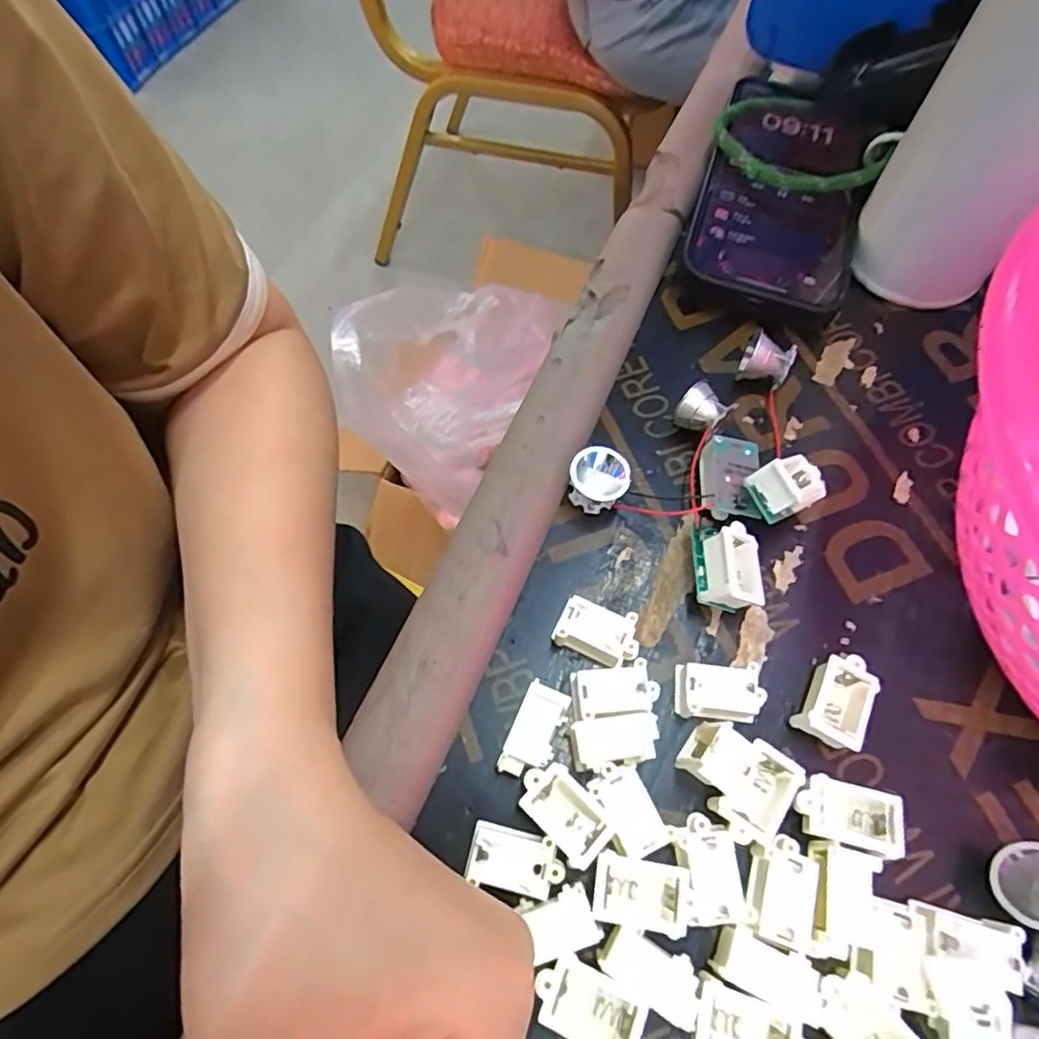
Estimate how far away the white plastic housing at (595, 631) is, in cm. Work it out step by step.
Edge pixels: (556, 623), (638, 648)
Real span ≈ 3.1 cm
Span in pixels = √((638 − 556)² + (648 − 623)²) = 86 px
Focal length ≈ 620 px
Distance from the camera = focal length × real span / span in pixels = 620 × 3.1 / 86 = 22.3 cm
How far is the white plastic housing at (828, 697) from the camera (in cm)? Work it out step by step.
Edge pixels: (862, 659), (821, 741)
Real span ≈ 3.1 cm
Span in pixels = √((862 − 821)² + (741 − 659)²) = 92 px
Distance from the camera = focal length × real span / span in pixels = 620 × 3.1 / 92 = 20.9 cm
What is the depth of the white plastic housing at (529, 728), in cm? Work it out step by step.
Edge pixels: (554, 689), (516, 777)
Real span ≈ 3.2 cm
Span in pixels = √((554 − 516)² + (777 − 689)²) = 96 px
Distance from the camera = focal length × real span / span in pixels = 620 × 3.2 / 96 = 20.7 cm
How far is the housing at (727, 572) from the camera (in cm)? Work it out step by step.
Edge pixels: (732, 522), (732, 613)
Real span ≈ 3.3 cm
Span in pixels = 613 − 522 = 91 px
Distance from the camera = focal length × real span / span in pixels = 620 × 3.3 / 91 = 22.5 cm
